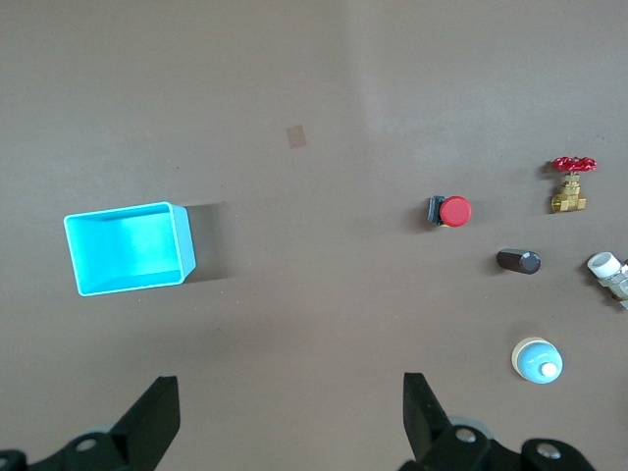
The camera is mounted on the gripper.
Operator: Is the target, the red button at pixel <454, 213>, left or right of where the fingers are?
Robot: right
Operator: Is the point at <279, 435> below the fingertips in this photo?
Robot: yes
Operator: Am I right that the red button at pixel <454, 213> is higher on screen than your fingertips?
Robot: yes
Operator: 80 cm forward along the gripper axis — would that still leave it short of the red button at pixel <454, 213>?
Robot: no
